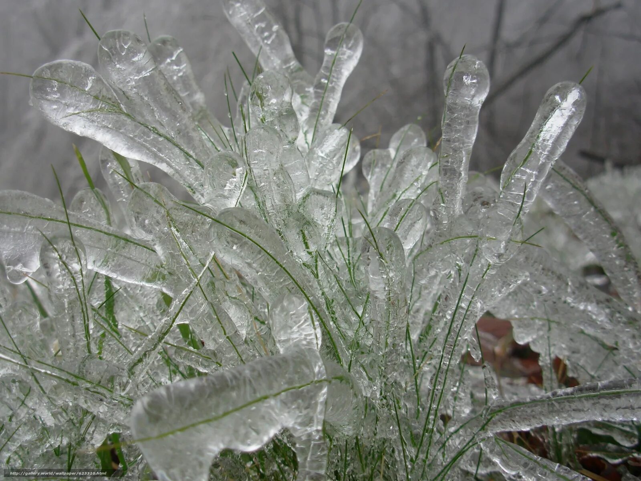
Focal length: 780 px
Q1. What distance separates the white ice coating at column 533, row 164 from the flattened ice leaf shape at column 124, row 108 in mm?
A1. A string stretched from the white ice coating at column 533, row 164 to the flattened ice leaf shape at column 124, row 108 would measure 129 millimeters.

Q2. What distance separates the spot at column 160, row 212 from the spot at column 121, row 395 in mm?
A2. A string stretched from the spot at column 160, row 212 to the spot at column 121, row 395 would measure 53 millimeters.

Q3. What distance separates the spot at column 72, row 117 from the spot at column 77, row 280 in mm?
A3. A string stretched from the spot at column 72, row 117 to the spot at column 77, row 280 would measure 50 millimeters.

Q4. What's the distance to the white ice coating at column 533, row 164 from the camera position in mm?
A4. In camera coordinates, the white ice coating at column 533, row 164 has a depth of 238 millimeters.

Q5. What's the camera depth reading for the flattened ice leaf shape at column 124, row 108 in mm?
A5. The flattened ice leaf shape at column 124, row 108 has a depth from the camera of 247 millimeters.

